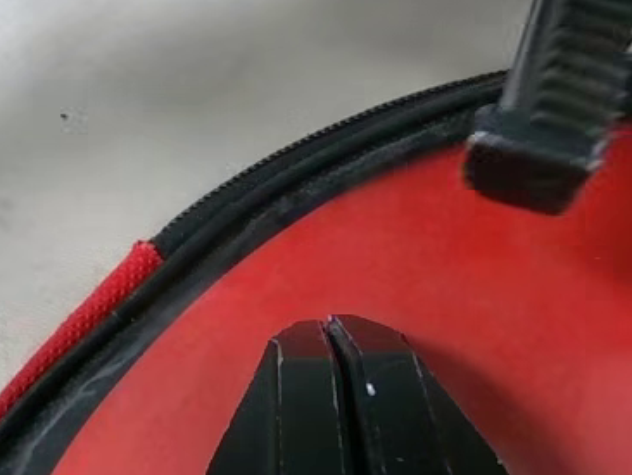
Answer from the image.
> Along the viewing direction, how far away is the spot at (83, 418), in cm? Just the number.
10.0
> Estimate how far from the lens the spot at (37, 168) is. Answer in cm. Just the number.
14.4
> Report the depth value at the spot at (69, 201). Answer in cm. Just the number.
13.3
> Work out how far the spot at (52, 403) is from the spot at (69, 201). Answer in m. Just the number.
0.047
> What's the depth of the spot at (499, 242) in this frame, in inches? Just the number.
4.5
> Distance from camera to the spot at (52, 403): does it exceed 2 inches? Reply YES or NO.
YES
